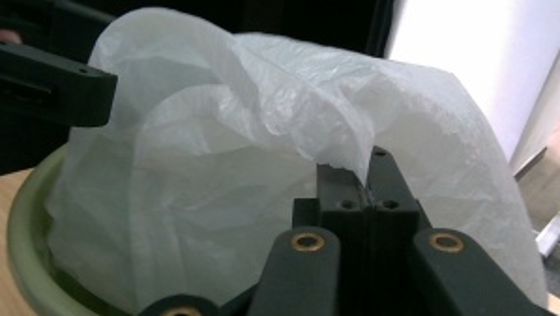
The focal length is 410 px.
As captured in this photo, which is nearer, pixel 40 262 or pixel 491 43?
pixel 40 262

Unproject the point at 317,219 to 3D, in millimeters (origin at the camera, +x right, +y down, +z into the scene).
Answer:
(8, 13, 87)

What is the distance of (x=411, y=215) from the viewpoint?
77 millimetres

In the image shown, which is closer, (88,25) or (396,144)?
(396,144)

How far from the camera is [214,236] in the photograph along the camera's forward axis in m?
0.133

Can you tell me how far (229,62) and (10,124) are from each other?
1286 mm

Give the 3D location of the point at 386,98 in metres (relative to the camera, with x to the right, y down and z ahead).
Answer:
(0.034, -0.019, 0.126)

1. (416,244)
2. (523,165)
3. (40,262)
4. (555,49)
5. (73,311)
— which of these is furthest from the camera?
(523,165)

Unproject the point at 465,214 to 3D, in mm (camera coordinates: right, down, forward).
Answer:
(62, 19, 132)

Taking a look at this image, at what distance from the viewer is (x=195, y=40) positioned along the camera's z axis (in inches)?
6.37

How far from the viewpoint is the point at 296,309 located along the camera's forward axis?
0.055 meters

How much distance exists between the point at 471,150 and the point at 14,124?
4.413ft

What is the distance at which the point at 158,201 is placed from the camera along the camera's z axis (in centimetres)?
14.3

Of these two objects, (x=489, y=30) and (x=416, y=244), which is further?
(x=489, y=30)

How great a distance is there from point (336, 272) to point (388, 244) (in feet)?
0.065

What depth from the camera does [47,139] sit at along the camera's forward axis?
1.282 meters

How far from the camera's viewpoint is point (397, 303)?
0.079 m

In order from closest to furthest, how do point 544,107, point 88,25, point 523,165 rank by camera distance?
1. point 88,25
2. point 544,107
3. point 523,165

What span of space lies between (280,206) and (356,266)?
0.048 meters

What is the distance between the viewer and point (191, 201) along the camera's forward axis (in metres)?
0.138

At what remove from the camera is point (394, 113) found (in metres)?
0.128

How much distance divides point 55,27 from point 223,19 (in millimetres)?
1349

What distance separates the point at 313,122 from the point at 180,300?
65 mm
